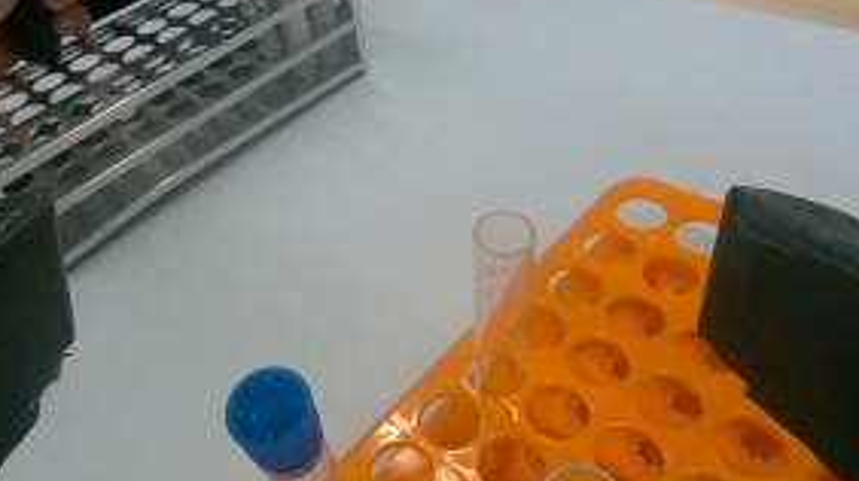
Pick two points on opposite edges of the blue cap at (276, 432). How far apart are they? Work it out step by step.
Physical span ≈ 2.0 cm
Edge pixels: (257, 374), (291, 475)
Span in the image = √((291 - 257)² + (475 - 374)²) = 107 px
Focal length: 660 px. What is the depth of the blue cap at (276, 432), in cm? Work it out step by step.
Distance from the camera = focal length × physical span / span in the image = 660 × 2.0 / 107 = 12.3 cm
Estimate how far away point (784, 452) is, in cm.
17.6
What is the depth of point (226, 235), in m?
0.36
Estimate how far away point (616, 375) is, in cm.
20.8
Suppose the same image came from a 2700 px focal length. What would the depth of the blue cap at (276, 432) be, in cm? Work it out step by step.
Distance from the camera = focal length × physical span / span in the image = 2700 × 2.0 / 107 = 50.5 cm
